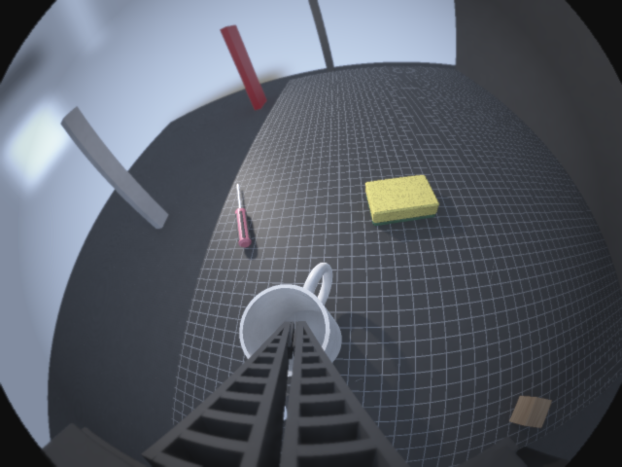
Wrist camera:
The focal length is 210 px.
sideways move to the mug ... Left 0.7 centimetres.
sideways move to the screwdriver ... Left 8.6 centimetres.
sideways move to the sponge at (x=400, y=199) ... Right 12.4 centimetres.
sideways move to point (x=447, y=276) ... Right 16.7 centimetres.
